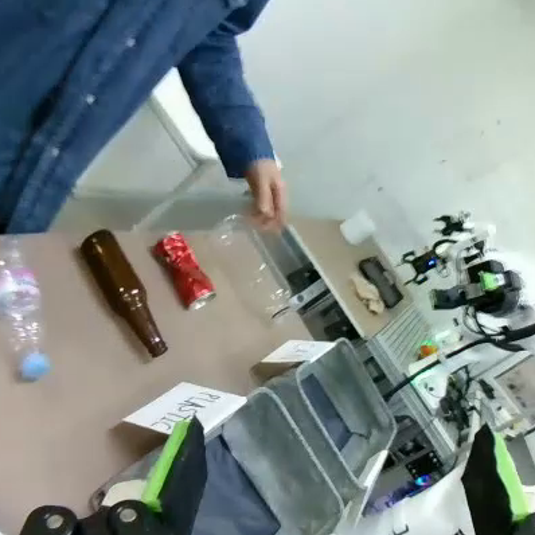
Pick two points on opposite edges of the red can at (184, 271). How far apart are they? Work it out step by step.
Actual size ≈ 12.8 cm
Endpoints: (164, 238), (204, 304)
Apparent size = √((204 − 164)² + (304 − 238)²) = 77 px
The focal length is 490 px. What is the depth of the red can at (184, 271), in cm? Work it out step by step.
Distance from the camera = focal length × actual size ÷ apparent size = 490 × 12.8 ÷ 77 = 81.5 cm
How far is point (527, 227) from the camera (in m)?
3.108
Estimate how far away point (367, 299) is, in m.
2.085
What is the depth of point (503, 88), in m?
2.946
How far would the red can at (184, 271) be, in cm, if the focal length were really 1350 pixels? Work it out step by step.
Distance from the camera = focal length × actual size ÷ apparent size = 1350 × 12.8 ÷ 77 = 224.4 cm
